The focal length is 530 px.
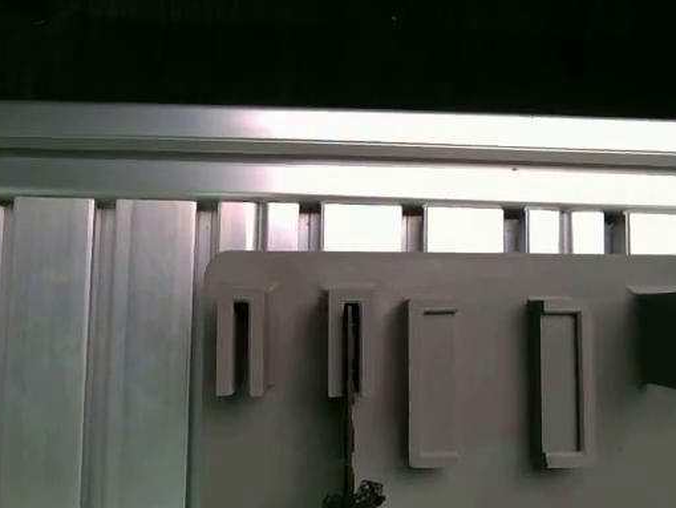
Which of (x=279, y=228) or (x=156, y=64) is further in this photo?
(x=156, y=64)

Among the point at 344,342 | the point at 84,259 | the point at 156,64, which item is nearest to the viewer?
the point at 344,342

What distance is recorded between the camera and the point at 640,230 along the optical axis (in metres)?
0.21

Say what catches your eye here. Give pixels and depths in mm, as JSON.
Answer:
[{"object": "ram", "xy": [349, 395], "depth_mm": 169}]

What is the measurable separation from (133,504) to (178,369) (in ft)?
0.17

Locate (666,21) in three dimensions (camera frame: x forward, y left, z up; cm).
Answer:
(109.8, -64.6, 45.7)

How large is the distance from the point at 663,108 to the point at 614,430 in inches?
42.65

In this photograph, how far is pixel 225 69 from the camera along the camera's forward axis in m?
1.01

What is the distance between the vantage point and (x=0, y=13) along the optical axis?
3.246ft

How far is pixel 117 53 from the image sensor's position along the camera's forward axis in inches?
39.23

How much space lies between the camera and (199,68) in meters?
1.00

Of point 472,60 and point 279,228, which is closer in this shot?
point 279,228

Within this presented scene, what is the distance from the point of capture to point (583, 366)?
186 millimetres

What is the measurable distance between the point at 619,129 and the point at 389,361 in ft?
0.42

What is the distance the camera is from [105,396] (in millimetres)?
188

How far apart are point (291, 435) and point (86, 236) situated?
0.11 metres

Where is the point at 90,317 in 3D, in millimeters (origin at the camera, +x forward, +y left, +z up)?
(191, 93, -24)

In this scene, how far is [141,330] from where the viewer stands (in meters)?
0.19
